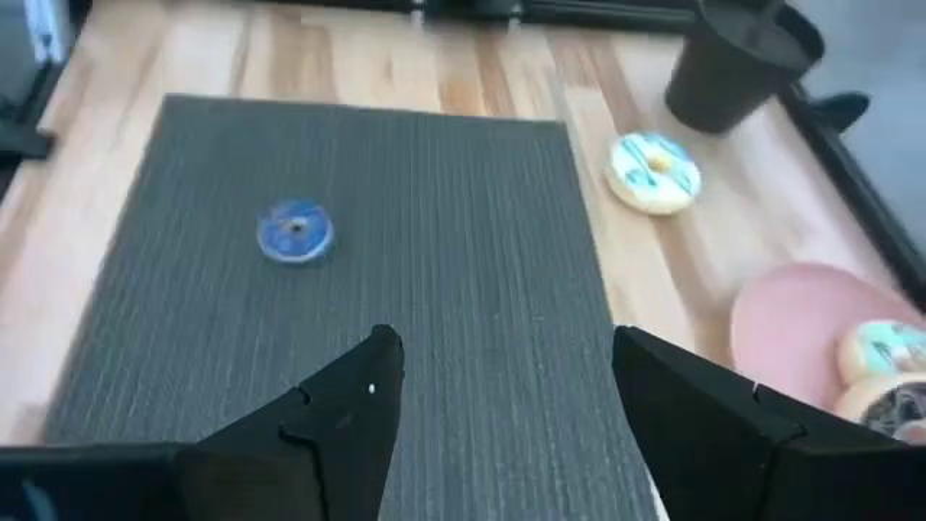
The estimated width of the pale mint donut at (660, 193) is 0.08 m.
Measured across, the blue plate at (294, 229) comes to 0.05 m.
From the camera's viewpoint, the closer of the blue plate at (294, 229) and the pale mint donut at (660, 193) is the blue plate.
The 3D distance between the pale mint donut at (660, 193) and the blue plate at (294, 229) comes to 0.29 m.
